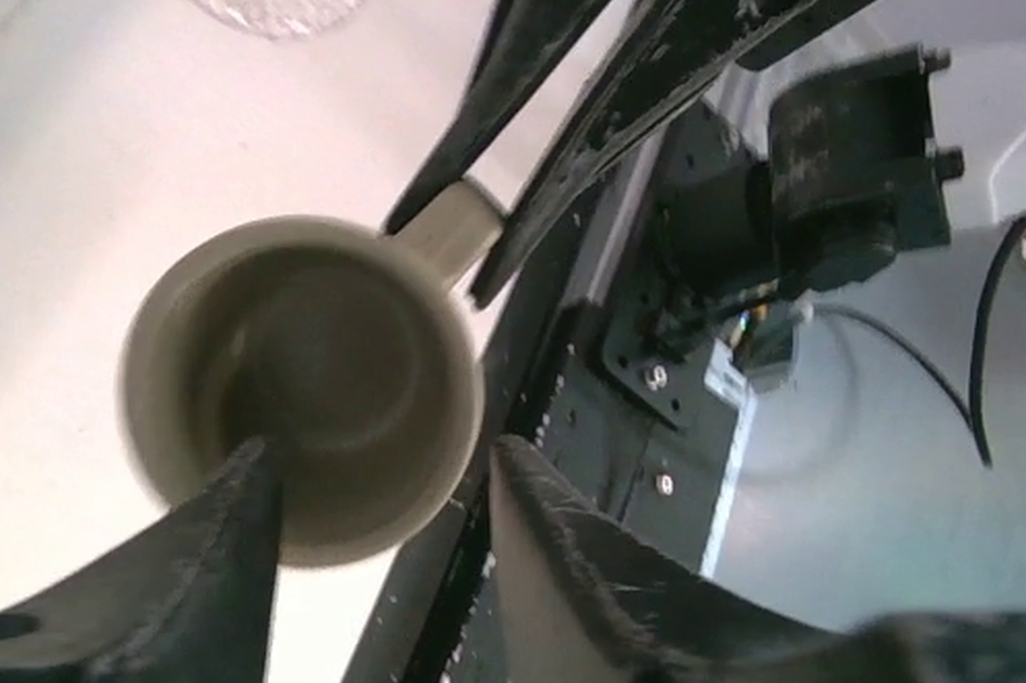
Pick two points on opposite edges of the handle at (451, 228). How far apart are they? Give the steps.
Real span: about 1.4 cm
Edges: (428, 205), (480, 257)
Span in the image = sqrt((480 - 428)^2 + (257 - 205)^2) = 74 px
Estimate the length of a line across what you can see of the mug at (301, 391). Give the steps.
Real span: about 6.4 cm
Edges: (125, 427), (475, 357)
Span in the image = sqrt((475 - 125)^2 + (427 - 357)^2) = 357 px
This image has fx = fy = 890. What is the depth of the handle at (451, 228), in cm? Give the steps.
Distance = focal length * real span / span in the image = 890 * 1.4 / 74 = 16.8 cm
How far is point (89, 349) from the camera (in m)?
0.310
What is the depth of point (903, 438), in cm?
57.0
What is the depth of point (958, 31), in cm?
64.8
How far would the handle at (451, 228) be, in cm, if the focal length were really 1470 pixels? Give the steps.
Distance = focal length * real span / span in the image = 1470 * 1.4 / 74 = 27.8 cm
